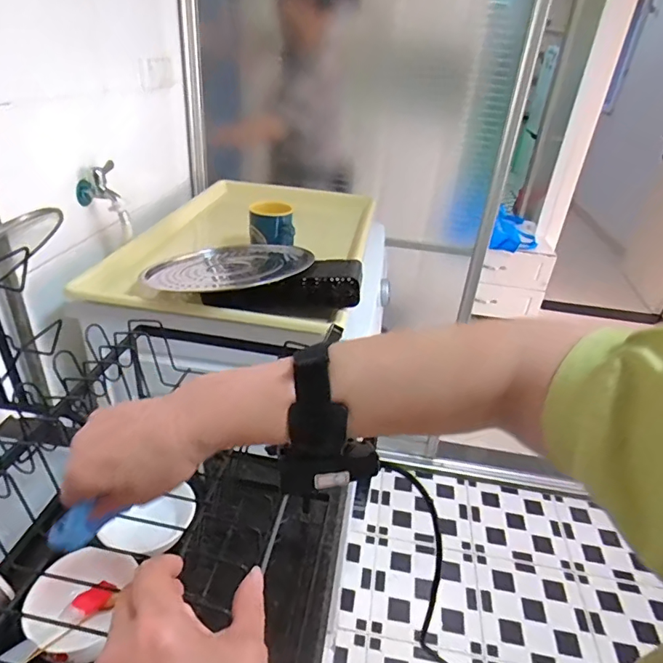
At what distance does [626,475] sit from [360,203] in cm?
111.7

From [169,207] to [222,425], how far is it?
3.793 ft

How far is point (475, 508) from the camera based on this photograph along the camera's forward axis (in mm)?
1720

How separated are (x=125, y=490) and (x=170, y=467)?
3.5 cm

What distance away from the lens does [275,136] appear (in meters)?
1.65

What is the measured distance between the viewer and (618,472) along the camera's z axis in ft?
0.71

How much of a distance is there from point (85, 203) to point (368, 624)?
4.120ft

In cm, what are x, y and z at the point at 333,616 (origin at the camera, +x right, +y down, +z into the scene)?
(0.5, 77.4, 131.4)

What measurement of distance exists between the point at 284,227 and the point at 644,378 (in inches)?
32.27

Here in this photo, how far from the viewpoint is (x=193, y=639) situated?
23.3 centimetres

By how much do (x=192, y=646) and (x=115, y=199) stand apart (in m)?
0.88

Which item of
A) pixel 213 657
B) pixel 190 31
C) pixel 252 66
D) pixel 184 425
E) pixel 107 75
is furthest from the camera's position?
pixel 252 66

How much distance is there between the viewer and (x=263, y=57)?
1692mm

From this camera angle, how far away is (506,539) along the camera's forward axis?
5.333ft

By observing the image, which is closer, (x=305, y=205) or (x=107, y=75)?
(x=107, y=75)

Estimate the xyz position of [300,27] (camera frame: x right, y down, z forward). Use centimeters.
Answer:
(-9.4, -92.6, 147.4)

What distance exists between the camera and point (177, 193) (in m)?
1.36

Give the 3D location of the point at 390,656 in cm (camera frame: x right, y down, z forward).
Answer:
(15.2, 84.6, 126.1)

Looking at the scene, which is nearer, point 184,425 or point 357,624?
point 184,425

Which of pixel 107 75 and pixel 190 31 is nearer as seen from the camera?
pixel 107 75

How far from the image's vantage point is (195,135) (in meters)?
1.39

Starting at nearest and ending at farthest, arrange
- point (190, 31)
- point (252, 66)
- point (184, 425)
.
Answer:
point (184, 425), point (190, 31), point (252, 66)

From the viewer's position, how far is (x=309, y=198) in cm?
129.9
